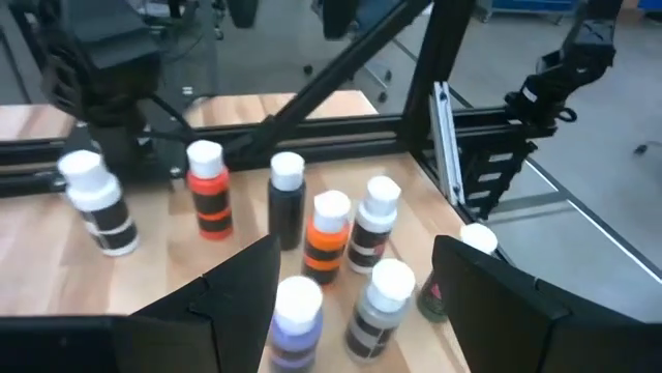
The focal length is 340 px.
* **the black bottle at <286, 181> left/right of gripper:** left
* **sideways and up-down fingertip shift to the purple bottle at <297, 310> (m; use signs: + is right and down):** [-0.030, +0.070]
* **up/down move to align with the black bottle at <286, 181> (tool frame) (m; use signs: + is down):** +0.033
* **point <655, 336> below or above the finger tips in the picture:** below
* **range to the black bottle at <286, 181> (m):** 0.275
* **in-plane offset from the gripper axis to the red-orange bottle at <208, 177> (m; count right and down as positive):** [-0.115, +0.031]
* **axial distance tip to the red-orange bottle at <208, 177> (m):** 0.170
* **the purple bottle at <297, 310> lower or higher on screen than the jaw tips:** lower
